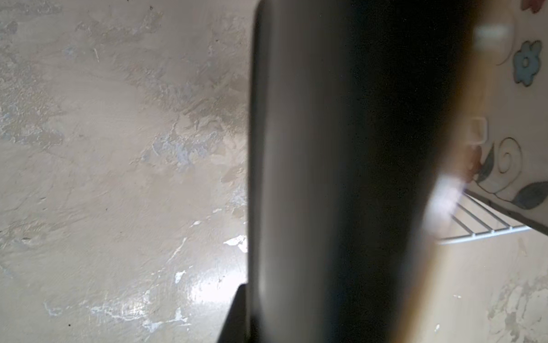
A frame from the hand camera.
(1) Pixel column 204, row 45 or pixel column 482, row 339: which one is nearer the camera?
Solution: Pixel column 204, row 45
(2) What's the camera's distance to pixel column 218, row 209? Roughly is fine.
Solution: 0.32 m
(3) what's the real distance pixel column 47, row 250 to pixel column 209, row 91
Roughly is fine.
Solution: 0.19 m
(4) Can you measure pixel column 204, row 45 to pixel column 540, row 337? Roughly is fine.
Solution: 0.66 m
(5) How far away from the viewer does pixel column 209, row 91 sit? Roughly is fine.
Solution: 0.30 m
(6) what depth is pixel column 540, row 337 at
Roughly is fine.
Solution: 0.53 m
